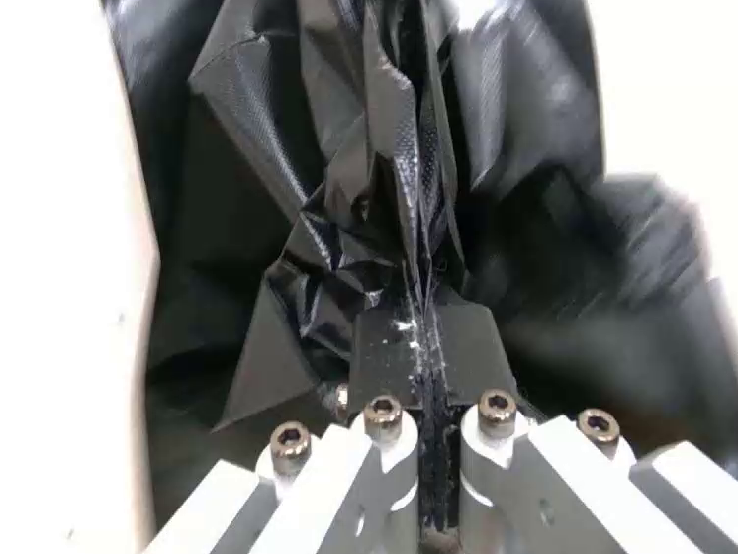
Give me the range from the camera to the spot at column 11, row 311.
Its depth is about 11.7 in.
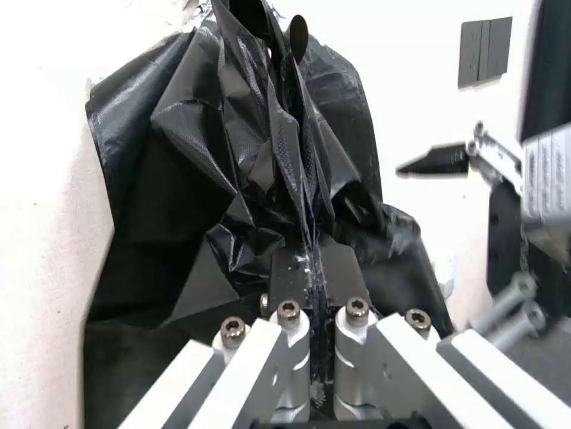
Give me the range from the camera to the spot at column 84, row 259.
Its depth is about 12.3 in.
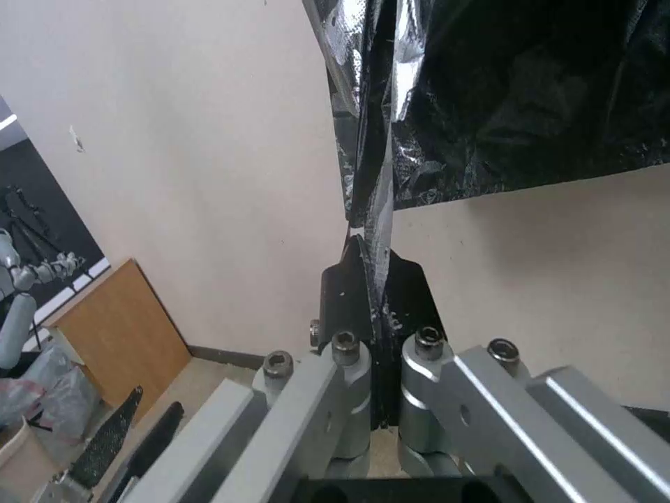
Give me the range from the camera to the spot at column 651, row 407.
Its depth is about 17.3 in.
